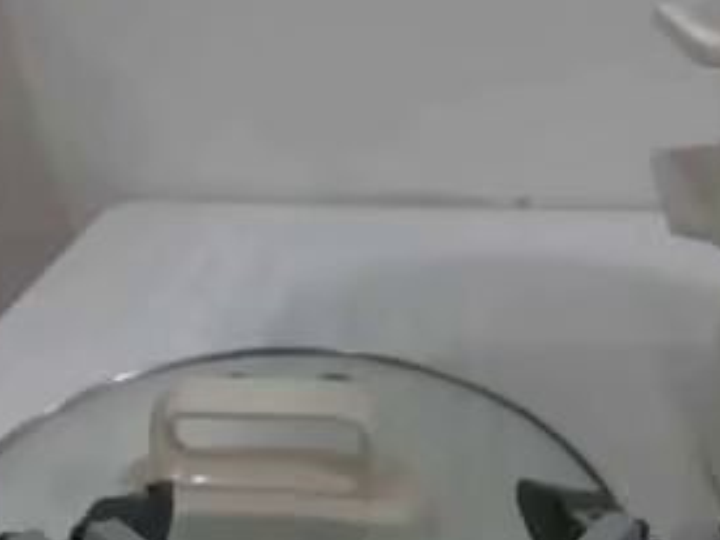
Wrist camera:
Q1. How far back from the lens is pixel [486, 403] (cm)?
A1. about 41.7 cm

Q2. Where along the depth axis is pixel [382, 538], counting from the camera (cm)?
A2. about 33.7 cm

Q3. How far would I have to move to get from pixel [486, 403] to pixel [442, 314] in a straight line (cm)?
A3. about 10.4 cm

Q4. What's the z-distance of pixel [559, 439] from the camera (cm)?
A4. about 39.0 cm

